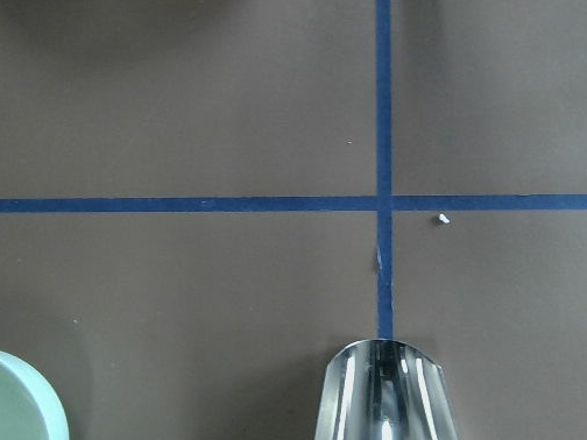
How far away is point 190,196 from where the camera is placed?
37.4 centimetres

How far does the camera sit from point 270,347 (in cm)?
35.9

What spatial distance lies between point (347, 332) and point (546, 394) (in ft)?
0.431

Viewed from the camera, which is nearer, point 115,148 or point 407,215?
point 407,215

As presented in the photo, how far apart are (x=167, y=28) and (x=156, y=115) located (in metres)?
0.063

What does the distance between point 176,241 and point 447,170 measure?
7.47 inches

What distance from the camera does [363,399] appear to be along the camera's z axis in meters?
0.331

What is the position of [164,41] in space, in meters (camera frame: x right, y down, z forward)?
(-0.091, -0.127, 0.386)

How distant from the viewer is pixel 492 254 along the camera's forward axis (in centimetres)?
34.7

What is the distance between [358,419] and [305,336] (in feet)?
0.204

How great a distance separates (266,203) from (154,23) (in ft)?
0.500

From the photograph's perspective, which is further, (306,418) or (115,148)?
(115,148)

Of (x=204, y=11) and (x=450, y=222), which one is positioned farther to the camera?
(x=204, y=11)

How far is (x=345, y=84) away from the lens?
0.368m

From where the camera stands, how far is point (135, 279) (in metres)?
0.375

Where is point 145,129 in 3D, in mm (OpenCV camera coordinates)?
(-104, -63, 382)

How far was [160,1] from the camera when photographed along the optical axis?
389mm

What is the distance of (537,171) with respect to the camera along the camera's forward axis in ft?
1.141

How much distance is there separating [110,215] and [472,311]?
25.4cm

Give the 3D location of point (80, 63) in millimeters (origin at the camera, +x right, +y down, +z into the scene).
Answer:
(-152, -112, 392)

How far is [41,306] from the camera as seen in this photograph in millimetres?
382
